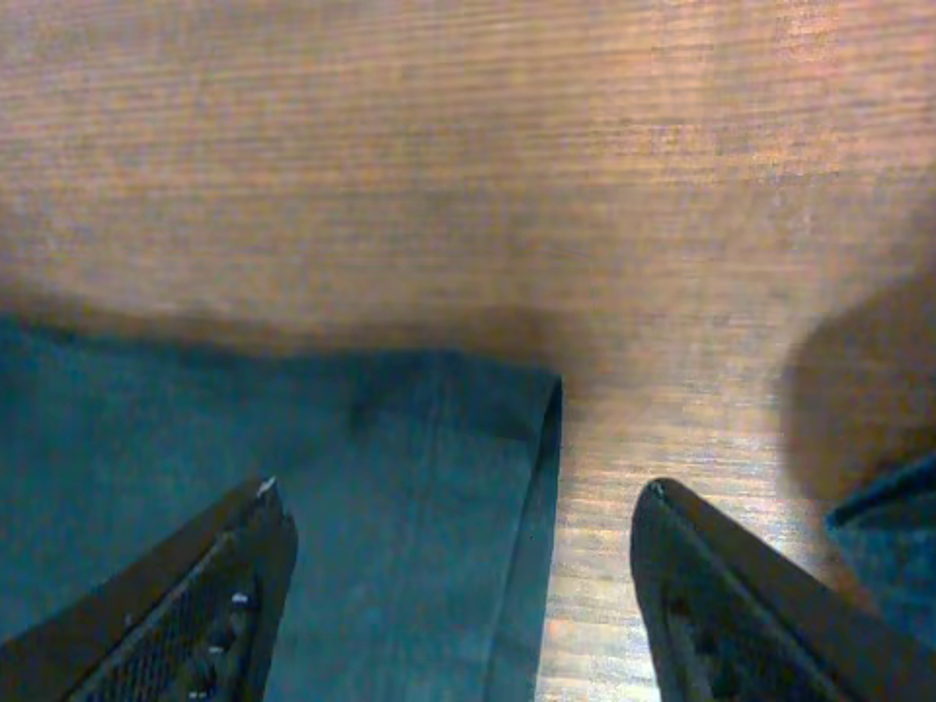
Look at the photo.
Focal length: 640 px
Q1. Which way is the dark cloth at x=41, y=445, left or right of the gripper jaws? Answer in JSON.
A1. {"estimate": "left"}

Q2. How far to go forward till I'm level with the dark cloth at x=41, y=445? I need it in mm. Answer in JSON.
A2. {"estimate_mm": 59}

